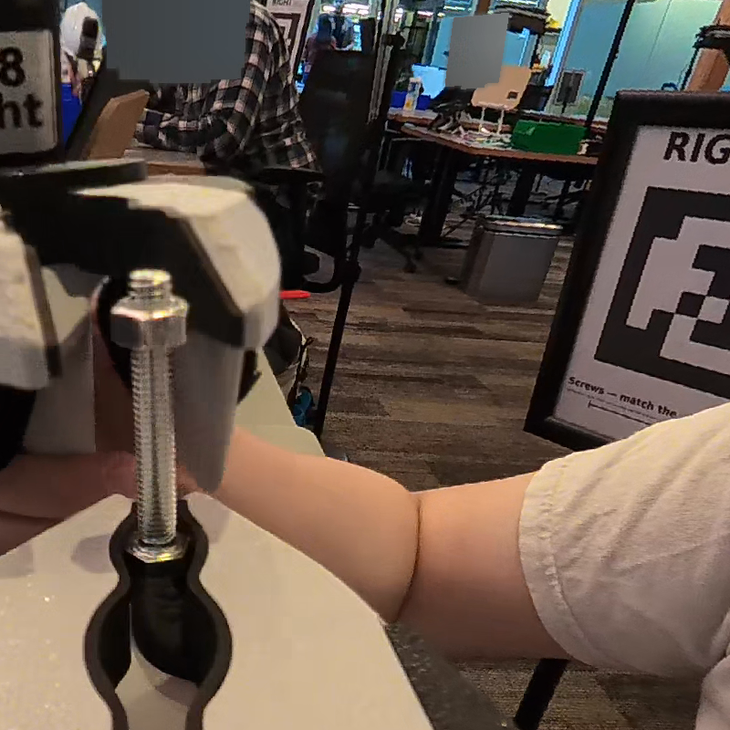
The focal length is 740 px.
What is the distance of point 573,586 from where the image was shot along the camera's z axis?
0.369 meters

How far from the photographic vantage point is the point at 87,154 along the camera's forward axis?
57.32 inches

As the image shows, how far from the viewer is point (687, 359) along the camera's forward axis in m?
0.767

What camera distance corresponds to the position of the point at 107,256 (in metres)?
0.148

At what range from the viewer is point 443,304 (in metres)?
4.425

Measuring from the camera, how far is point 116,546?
0.103 metres

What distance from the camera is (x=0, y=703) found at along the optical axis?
0.068 metres

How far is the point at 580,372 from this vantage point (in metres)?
0.833

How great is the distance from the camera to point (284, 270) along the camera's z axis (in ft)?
7.881
